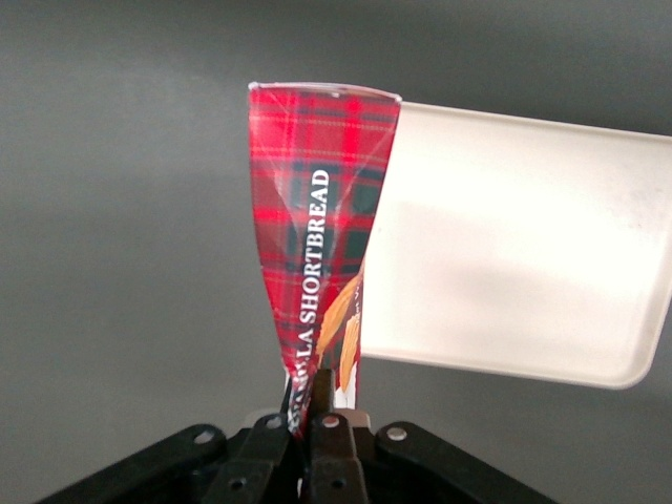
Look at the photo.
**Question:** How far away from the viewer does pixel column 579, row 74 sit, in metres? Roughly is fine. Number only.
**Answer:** 0.39

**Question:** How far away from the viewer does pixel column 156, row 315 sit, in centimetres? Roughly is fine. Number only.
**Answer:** 46

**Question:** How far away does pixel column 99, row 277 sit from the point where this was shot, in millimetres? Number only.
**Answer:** 453

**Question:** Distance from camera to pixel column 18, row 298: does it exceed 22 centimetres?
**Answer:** Yes.

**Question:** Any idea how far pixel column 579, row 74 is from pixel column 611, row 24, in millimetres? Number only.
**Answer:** 50

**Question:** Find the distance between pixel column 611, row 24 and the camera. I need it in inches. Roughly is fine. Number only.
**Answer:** 15

